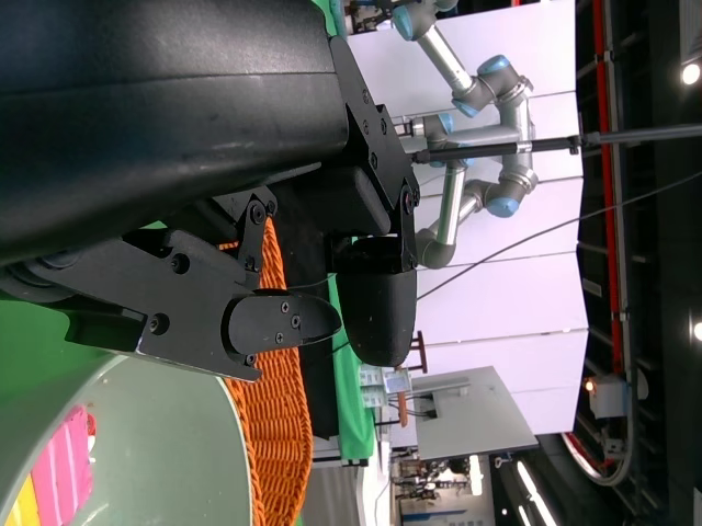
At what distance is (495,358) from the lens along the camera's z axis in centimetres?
225.1

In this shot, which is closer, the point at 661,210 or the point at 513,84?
the point at 513,84

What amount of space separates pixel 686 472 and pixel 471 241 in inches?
129.40

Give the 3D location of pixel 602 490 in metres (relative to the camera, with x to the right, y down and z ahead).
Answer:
(2.932, 2.721, 5.083)

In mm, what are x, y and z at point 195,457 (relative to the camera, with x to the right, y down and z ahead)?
(-107, 128, 281)

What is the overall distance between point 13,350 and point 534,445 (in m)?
1.335

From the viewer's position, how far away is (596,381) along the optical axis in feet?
14.700

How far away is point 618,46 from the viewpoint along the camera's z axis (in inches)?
164.14

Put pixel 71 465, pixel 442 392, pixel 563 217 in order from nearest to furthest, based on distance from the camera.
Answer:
pixel 71 465
pixel 442 392
pixel 563 217

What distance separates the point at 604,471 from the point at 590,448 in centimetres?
29.0

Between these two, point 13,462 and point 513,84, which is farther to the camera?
point 513,84

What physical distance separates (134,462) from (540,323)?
86.79 inches

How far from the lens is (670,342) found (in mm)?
3715

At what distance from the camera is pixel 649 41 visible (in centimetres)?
371.9

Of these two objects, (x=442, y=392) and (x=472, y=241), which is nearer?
(x=442, y=392)

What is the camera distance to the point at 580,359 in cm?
222.8

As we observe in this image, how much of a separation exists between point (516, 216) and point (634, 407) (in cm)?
340.4

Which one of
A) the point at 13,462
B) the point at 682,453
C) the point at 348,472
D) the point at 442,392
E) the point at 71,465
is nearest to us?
the point at 13,462

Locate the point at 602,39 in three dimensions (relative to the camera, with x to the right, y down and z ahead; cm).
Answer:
(245.9, -225.8, 426.2)

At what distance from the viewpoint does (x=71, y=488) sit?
0.215 m

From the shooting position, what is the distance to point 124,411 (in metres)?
0.252

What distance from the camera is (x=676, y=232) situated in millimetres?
3565

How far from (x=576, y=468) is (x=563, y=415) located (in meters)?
3.758
